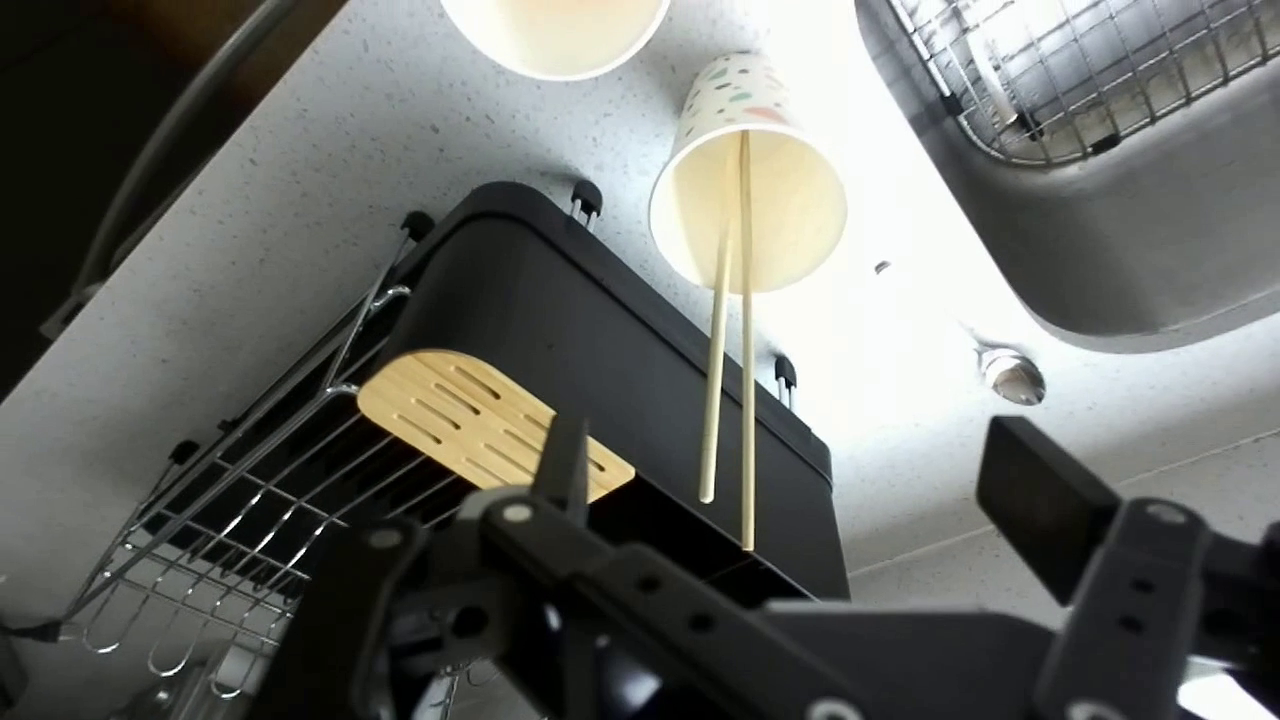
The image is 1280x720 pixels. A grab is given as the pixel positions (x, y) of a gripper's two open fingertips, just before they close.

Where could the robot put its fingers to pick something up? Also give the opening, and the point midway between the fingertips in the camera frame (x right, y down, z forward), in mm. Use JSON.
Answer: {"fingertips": [[985, 391], [1038, 348]], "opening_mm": 49, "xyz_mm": [258, 5, 516]}

